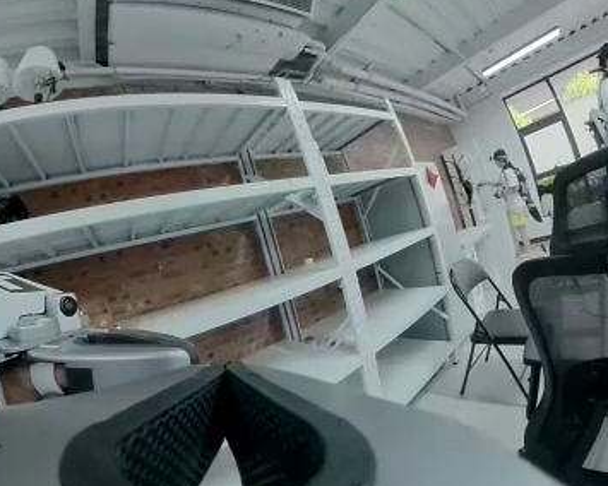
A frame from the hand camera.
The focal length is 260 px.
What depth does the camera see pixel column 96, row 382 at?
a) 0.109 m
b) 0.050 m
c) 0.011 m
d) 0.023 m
a
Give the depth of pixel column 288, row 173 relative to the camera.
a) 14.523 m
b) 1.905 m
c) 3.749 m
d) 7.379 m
b
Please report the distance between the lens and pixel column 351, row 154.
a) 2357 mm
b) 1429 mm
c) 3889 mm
a
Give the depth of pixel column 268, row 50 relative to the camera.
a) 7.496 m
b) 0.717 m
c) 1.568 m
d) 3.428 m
c
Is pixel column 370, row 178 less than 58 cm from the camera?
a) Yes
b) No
b
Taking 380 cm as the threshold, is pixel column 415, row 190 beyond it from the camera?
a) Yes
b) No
b
